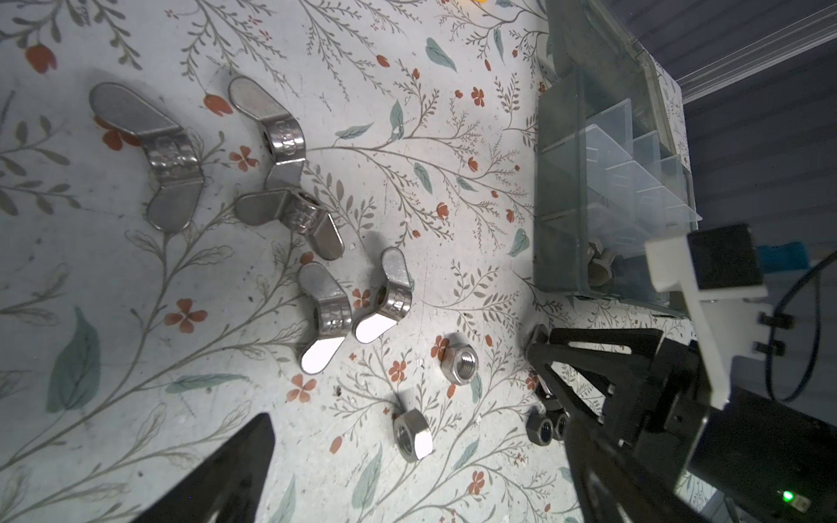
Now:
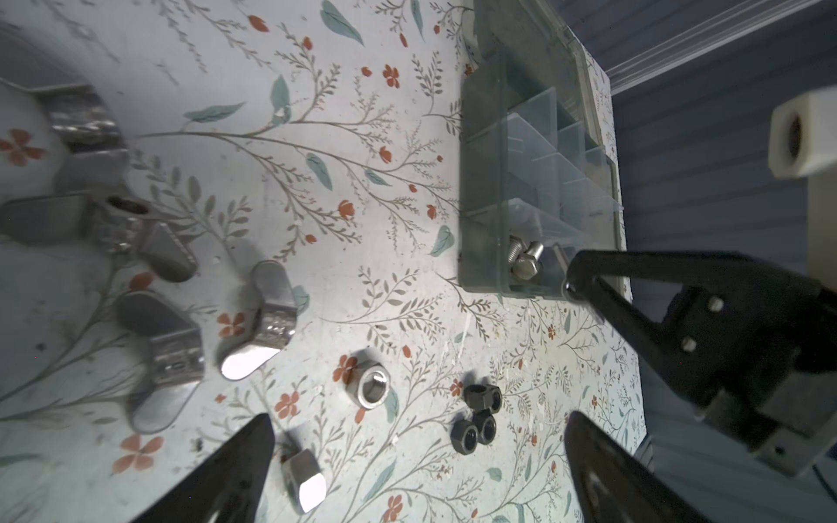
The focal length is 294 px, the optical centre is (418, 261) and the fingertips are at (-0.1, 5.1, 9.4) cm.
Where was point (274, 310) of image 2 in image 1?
[396, 288]
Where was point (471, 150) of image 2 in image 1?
[544, 160]
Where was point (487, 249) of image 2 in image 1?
[559, 253]
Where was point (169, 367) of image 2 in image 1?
[329, 323]
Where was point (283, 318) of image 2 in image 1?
[402, 295]
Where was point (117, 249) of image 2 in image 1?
[299, 231]
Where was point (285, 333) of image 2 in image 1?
[402, 308]
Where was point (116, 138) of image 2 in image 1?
[301, 151]
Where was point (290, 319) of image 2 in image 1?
[407, 296]
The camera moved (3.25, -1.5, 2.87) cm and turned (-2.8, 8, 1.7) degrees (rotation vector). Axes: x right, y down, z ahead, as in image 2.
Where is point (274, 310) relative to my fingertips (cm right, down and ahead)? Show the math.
In image 1: (396, 288)
Lens distortion: small
Corrected for the turn = (396, 288) rotated by (2.8, -8, -1.7) degrees = (355, 275)
Parallax in x = 355 − 274 = 81 px
Pixels from centre = 355 − 418 = -63 px
Depth = (focal length × move right − pixels from centre × move ahead) / parallax = (294 × 3.25 − (-63) × 2.87) / 81 = (955.5 − (-180.81)) / 81 = 1136.31 / 81 = 14.0 cm
Right of the camera = (x − centre x) × depth / focal length = (274 − 418) × 14.0 / 294 = -6.9 cm
Down from the camera = (y − centre y) × depth / focal length = (310 − 261) × 14.0 / 294 = 2.3 cm
From the fingertips = (right, down, depth) − fingertips = (-6.9, 2.3, 14.0) − (-0.1, 5.1, 9.4) = (-6.8, -2.8, 4.6) cm
Would closing now pinch that exact spot? no
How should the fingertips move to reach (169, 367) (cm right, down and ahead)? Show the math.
In image 1: (329, 323)
Lens distortion: small
Corrected for the turn = (329, 323) rotated by (2.8, -8, -1.7) degrees = (285, 314)
Parallax in x = 285 − 169 = 116 px
Pixels from centre = 285 − 418 = -133 px
Depth = (focal length × move right − pixels from centre × move ahead) / parallax = (294 × 3.25 − (-133) × 2.87) / 116 = (955.5 − (-381.71)) / 116 = 1337.21 / 116 = 11.5 cm
Right of the camera ≈ -9.8 cm
Down from the camera ≈ 3.9 cm
From the fingertips = (right, down, depth) − fingertips = (-9.8, 3.9, 11.5) − (-0.1, 5.1, 9.4) = (-9.7, -1.2, 2.1) cm
Would closing now pinch that exact spot? no
